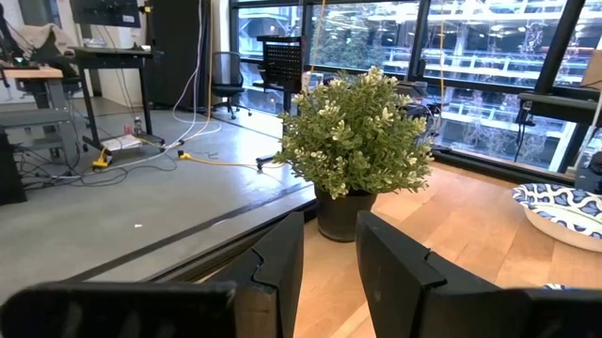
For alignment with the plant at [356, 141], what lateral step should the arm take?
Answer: Estimate: 0.043 metres right.
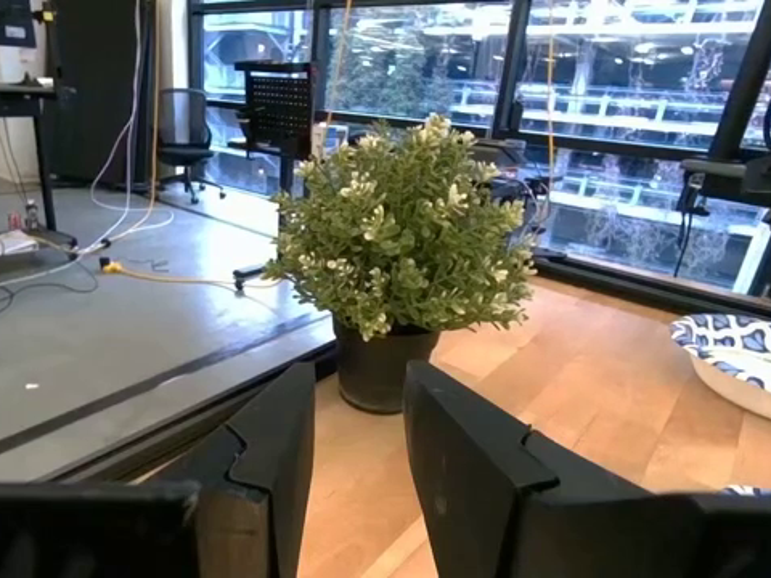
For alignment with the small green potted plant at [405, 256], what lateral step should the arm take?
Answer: Estimate: 0.046 metres right.
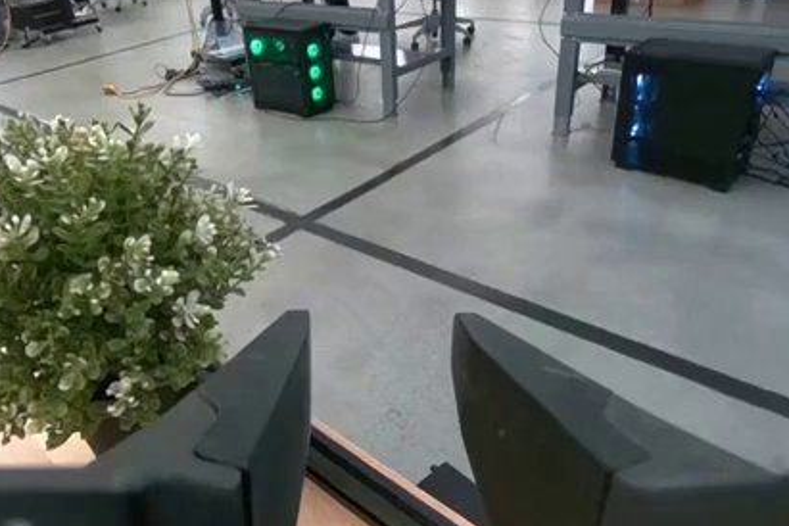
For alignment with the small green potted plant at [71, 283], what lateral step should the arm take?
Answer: Estimate: 0.121 metres left.
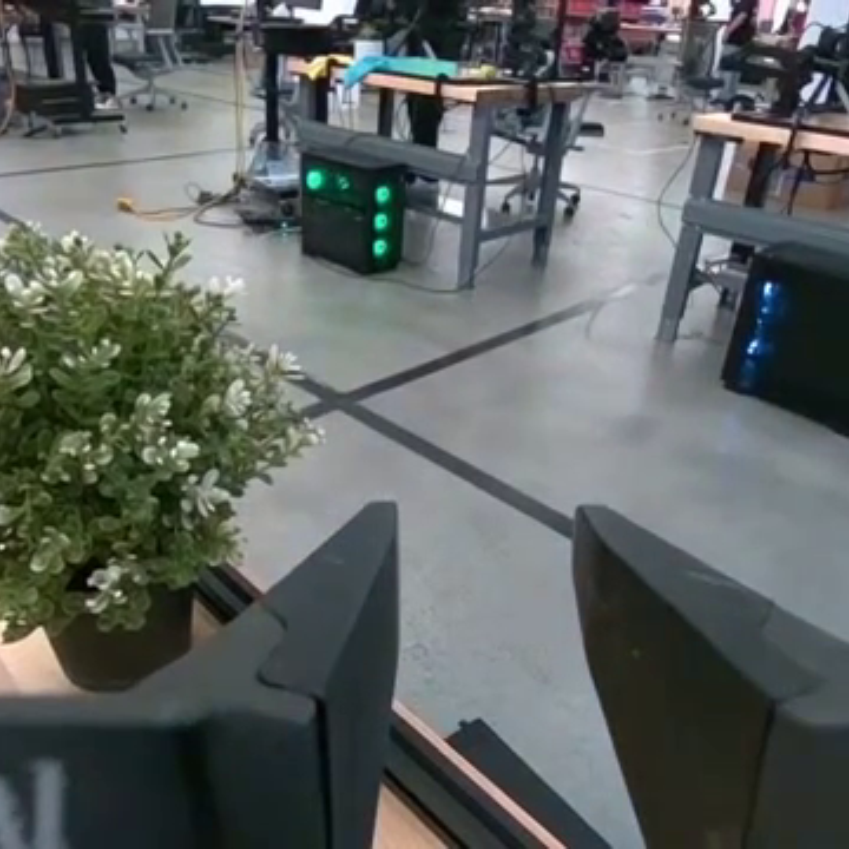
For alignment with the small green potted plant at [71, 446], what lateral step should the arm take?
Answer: Estimate: 0.124 metres left.
